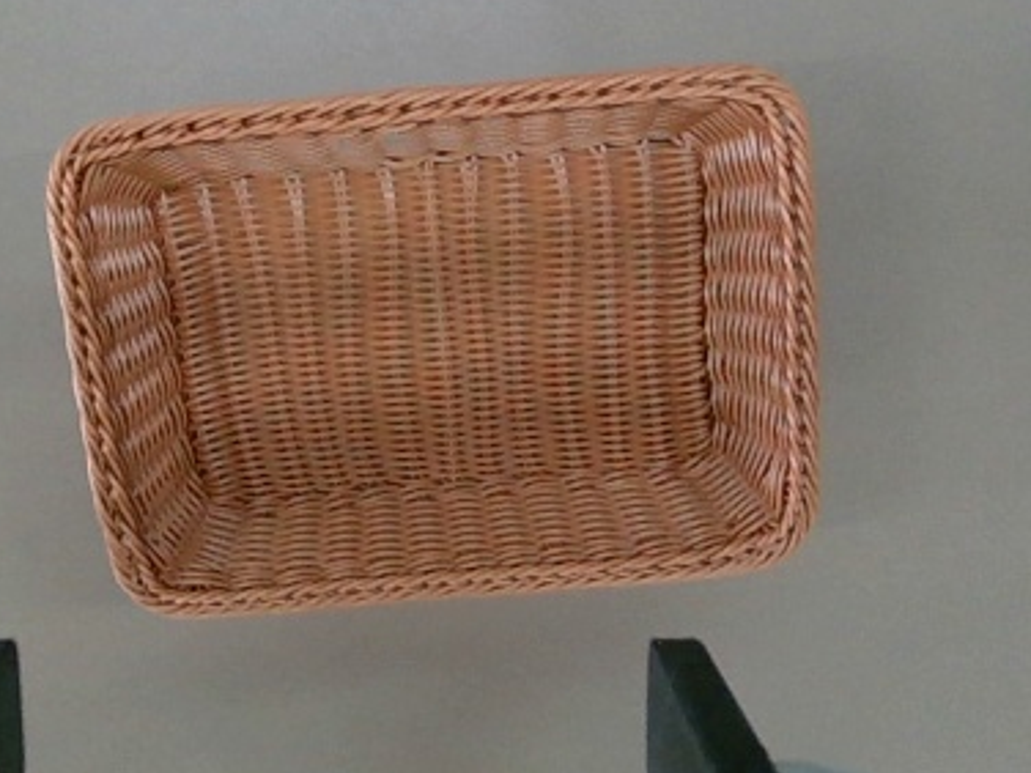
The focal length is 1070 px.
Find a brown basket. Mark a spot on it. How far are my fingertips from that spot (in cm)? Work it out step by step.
Where the fingertips would meet: pixel (336, 663), depth ≈ 16.4 cm
Brown basket: pixel (423, 108), depth ≈ 46.9 cm
Ahead = object depth - fingertip depth = 46.9 - 16.4 = 30.5 cm
Right of the fingertips ≈ 1.9 cm
Down from the fingertips ≈ -13.0 cm
Distance = sqrt(ahead^2 + right^2 + down^2) = sqrt(30.5^2 + 1.9^2 + (-13.0)^2) = 33.2 cm
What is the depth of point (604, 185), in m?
0.534
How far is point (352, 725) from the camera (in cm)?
59.3
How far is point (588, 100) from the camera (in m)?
0.470
